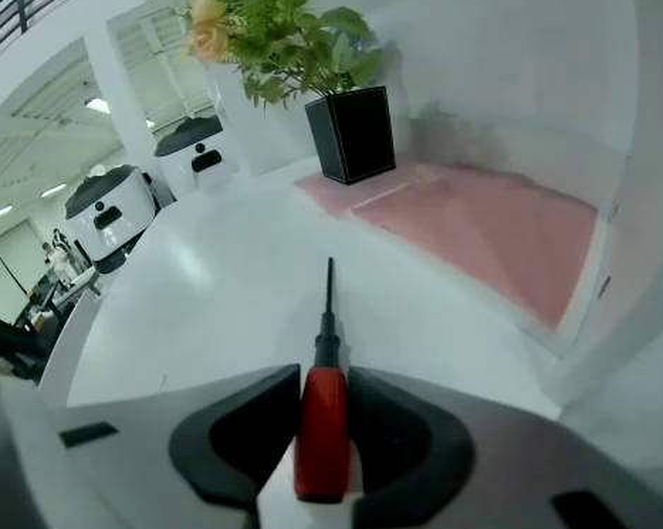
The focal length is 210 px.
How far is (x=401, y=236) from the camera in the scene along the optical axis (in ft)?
0.60

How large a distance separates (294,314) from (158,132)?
6.18 meters

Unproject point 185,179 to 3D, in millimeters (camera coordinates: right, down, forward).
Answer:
(-811, -475, 1011)

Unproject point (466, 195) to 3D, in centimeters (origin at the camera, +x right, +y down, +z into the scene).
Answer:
(14.7, -7.6, 20.7)

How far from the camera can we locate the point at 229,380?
129mm

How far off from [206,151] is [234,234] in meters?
1.05

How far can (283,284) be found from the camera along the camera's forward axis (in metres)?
0.18

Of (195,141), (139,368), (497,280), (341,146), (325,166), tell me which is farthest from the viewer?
(195,141)

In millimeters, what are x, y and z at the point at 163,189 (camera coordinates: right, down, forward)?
(-1261, -569, 1325)

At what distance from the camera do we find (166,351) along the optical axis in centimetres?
15.6

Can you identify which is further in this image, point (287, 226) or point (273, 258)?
point (287, 226)

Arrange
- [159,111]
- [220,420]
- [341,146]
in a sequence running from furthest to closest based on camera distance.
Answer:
[159,111], [341,146], [220,420]

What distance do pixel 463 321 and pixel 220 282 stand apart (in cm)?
22.0

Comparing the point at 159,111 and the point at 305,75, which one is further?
the point at 159,111

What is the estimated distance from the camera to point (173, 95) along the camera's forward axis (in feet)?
9.93

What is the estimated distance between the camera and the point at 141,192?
0.99 m

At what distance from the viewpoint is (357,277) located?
167 mm

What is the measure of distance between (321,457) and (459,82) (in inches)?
16.07

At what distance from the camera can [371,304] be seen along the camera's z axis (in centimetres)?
14.4

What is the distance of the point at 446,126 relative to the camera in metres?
0.27

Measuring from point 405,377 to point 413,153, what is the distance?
36.6 cm

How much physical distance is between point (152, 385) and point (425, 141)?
1.535 ft

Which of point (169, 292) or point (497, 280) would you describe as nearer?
point (497, 280)
